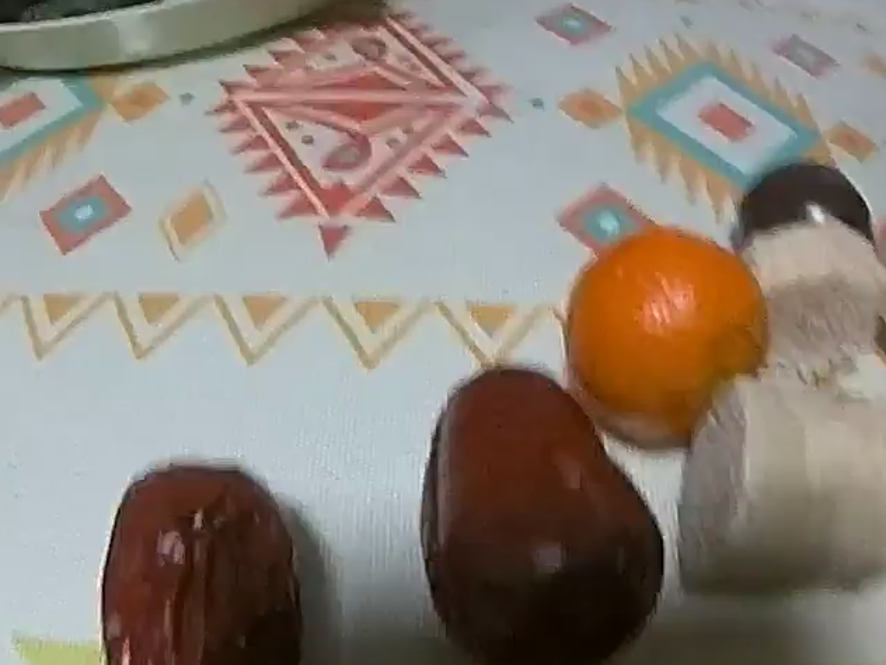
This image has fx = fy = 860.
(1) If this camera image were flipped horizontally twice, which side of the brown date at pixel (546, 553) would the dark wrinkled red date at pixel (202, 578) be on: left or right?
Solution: left
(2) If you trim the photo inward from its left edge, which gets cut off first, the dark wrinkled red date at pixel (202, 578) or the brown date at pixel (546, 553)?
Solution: the dark wrinkled red date
